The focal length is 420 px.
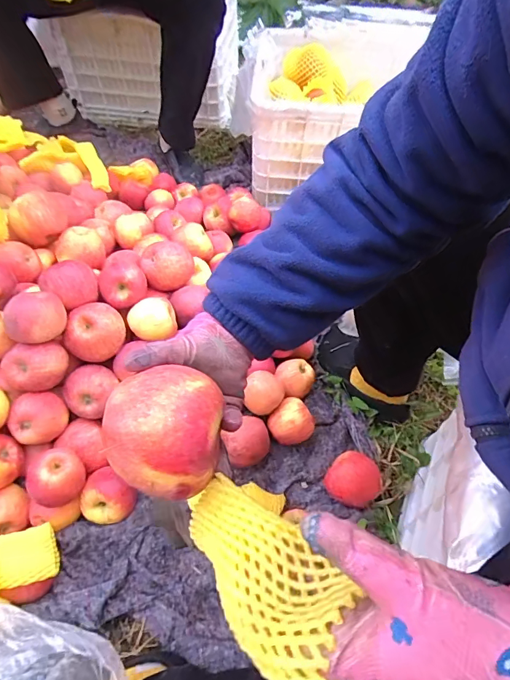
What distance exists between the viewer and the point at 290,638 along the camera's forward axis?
218mm

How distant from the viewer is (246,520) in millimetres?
285

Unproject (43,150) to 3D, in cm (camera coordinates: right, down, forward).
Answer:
(-52.0, -46.4, 103.2)

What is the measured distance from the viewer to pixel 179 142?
4.041 ft

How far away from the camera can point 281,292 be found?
1.133 feet

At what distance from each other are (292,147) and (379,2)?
47.11 inches

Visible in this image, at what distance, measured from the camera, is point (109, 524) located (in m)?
0.605

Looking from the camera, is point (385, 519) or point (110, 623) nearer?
point (110, 623)

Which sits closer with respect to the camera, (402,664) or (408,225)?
(402,664)

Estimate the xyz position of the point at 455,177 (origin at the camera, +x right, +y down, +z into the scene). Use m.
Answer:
(0.133, -0.107, 0.278)

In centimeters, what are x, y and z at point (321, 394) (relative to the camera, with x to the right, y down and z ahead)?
(12.4, 10.1, 78.3)

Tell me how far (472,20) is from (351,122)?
29.02 inches

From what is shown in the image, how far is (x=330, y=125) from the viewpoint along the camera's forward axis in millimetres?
879

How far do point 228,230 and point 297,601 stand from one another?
858 mm

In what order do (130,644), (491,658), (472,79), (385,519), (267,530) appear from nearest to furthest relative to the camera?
1. (491,658)
2. (472,79)
3. (267,530)
4. (130,644)
5. (385,519)

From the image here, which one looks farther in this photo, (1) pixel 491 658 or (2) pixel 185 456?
(2) pixel 185 456

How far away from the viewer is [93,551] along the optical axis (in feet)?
1.990

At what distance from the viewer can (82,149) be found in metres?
1.065

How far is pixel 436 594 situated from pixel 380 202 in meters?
0.253

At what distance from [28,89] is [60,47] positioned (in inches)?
7.94

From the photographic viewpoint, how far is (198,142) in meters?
1.261

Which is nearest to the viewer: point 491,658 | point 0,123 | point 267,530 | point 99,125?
point 491,658

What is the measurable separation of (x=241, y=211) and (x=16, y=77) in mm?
709
